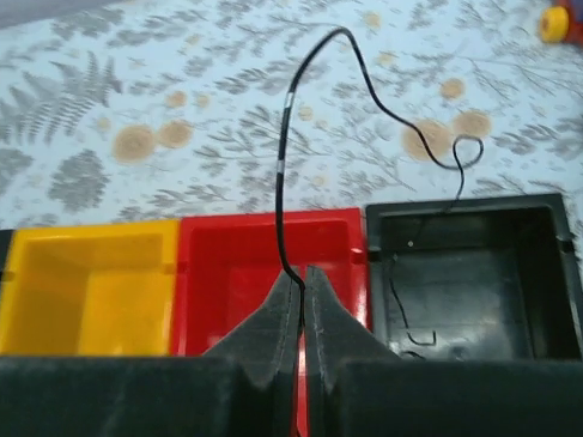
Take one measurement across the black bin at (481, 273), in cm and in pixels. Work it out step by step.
True size ~ 11.6 cm
Opposite edges: (371, 290), (578, 277)
Size in the image = sqrt((578 - 371)**2 + (290 - 277)**2) = 207 px
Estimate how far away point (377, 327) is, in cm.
26.8
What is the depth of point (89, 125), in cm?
44.8
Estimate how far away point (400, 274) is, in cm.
35.2
